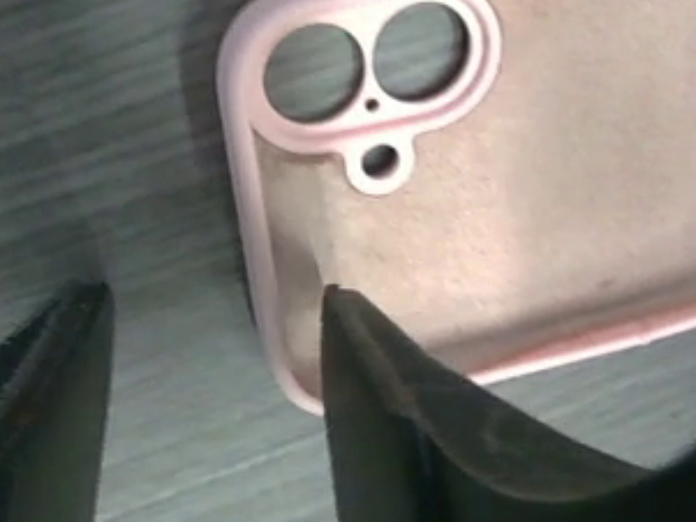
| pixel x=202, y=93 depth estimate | 13.8 cm. |
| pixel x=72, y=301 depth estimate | 12.6 cm. |
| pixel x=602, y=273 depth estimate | 18.1 cm. |
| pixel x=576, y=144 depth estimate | 16.4 cm. |
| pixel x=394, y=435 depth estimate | 8.7 cm. |
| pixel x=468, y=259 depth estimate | 16.8 cm. |
